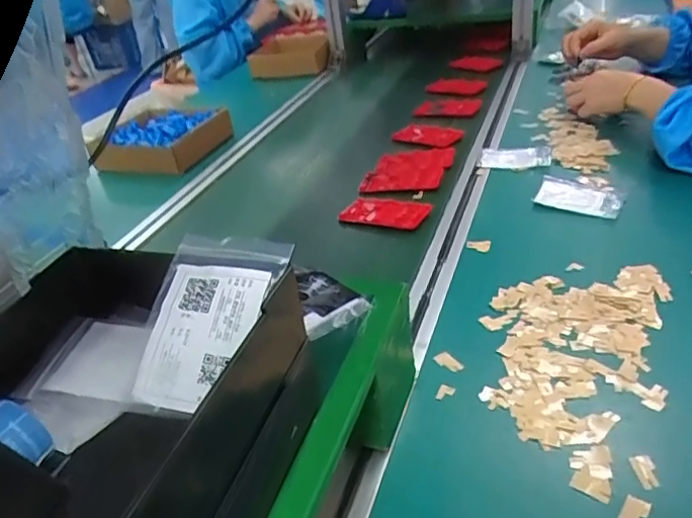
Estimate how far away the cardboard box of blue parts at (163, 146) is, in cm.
111.7
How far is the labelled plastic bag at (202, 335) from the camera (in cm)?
31.3
